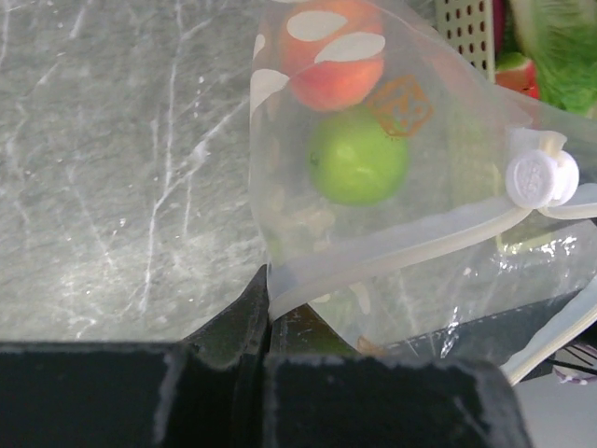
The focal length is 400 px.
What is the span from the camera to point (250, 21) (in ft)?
1.126

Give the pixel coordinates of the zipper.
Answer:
[403, 247]

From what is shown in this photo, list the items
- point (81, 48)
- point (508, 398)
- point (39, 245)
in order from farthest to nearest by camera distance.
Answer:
point (39, 245), point (81, 48), point (508, 398)

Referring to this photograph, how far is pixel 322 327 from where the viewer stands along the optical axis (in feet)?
0.292

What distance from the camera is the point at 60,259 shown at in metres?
0.358

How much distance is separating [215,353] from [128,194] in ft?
1.051

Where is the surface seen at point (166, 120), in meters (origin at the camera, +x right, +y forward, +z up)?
(-0.115, 0.349, 0.090)

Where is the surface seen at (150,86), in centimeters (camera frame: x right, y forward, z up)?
(-12.5, 33.7, 11.6)

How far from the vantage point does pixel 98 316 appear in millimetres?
384

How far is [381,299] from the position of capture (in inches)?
18.08

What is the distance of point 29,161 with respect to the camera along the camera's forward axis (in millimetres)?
329

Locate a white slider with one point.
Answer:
(539, 178)

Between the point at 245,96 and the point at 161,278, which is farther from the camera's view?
the point at 161,278

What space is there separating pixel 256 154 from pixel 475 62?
203 mm

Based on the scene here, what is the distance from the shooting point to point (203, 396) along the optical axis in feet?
0.140

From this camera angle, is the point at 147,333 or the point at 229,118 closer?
the point at 229,118

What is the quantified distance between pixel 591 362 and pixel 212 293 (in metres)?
0.534

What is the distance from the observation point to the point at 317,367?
3.3 centimetres

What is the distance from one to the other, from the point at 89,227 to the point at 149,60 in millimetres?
155
